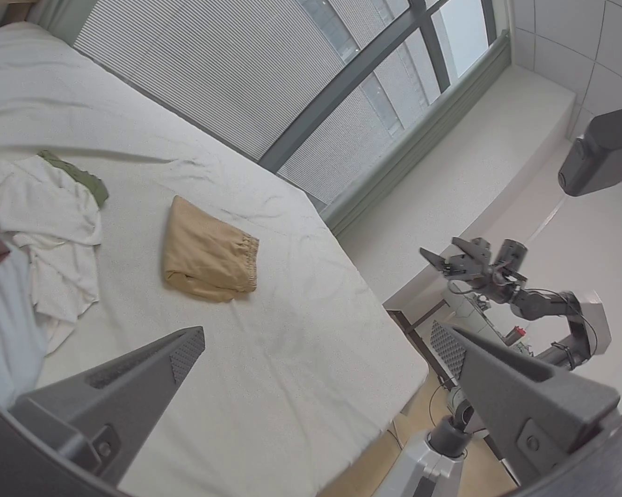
Now find how far point column 387, row 172 is from point column 270, row 1. Use centimeters. Answer in a sentence.
Answer:
The Euclidean distance from point column 270, row 1 to point column 387, row 172 measures 154.6 cm.
what is distance of point column 219, row 304 to the camera
Use centimeters. Answer in a sentence.
Answer:
Point column 219, row 304 sits 50.2 cm from the camera.
How far from the camera would you say point column 270, row 1 is? Use centimeters. Answer in a sentence.
Answer:
The distance from the camera to point column 270, row 1 is 83.4 cm.
What distance separates point column 280, row 65 from the camera? Use centimeters. Answer in a sentence.
Answer:
The range from the camera to point column 280, row 65 is 115.1 cm.
What is the depth value of point column 387, row 172? Use centimeters. Answer in a sentence.
Answer:
The estimated depth of point column 387, row 172 from the camera is 194.6 cm.
For this image, is point column 341, row 90 less than 80 cm away from the camera? (Y/N)
Answer:
N
So is point column 474, row 73 further from the camera than 100 cm, would you say? (Y/N)
Answer:
Y
